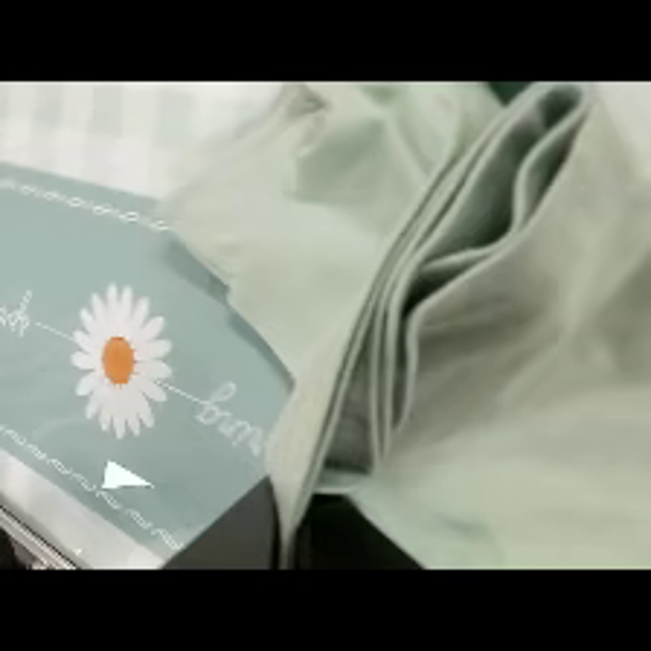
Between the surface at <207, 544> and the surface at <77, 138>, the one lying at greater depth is the surface at <77, 138>.
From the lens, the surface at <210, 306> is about 492 mm away.
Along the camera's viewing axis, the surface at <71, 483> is 602 mm out.
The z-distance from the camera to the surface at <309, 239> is 428 mm.
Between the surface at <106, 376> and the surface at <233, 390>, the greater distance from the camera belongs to the surface at <106, 376>.
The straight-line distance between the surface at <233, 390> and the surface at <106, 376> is 144 mm.
